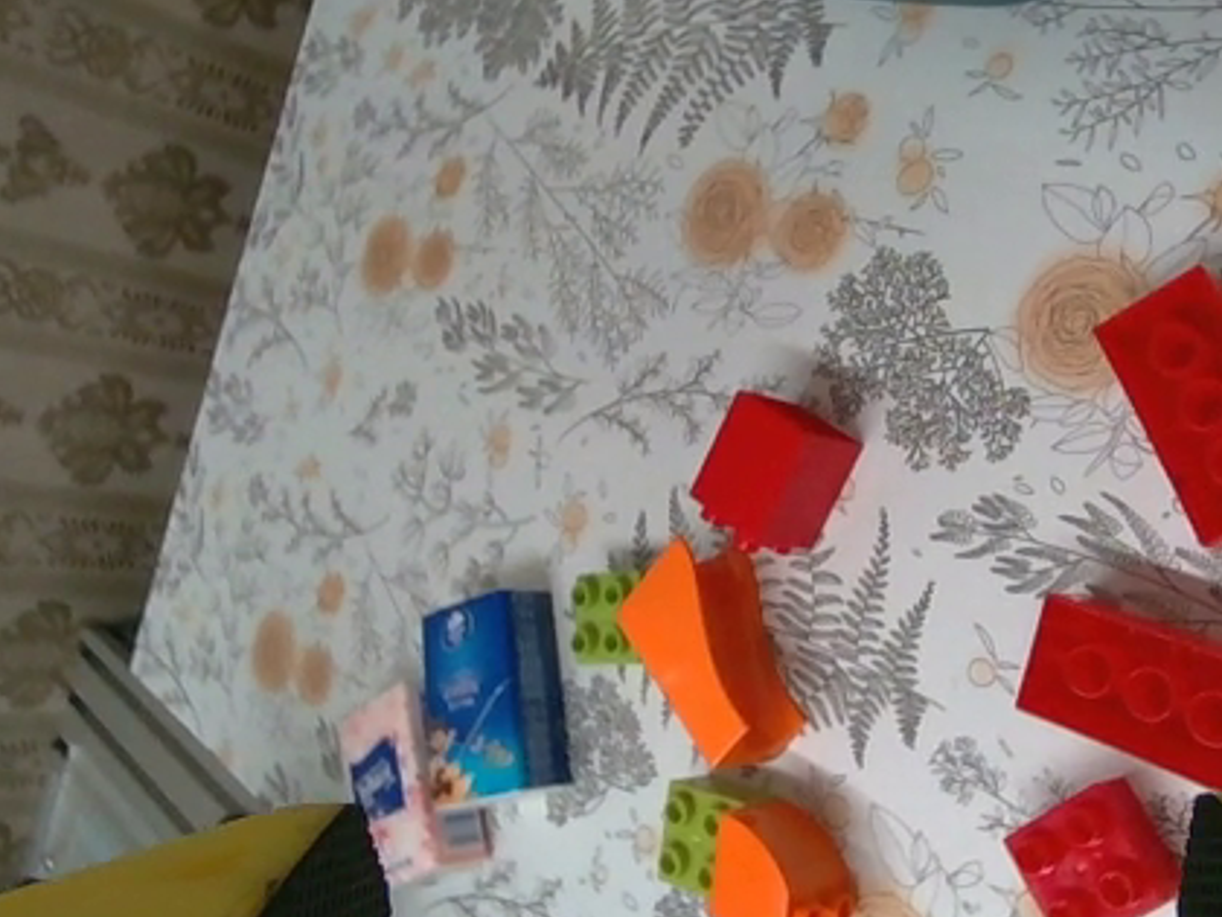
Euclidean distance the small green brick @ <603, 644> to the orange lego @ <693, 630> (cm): 5.1
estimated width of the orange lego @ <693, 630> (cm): 4.0
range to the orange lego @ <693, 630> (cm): 35.2
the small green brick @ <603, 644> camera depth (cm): 38.9
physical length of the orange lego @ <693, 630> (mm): 71
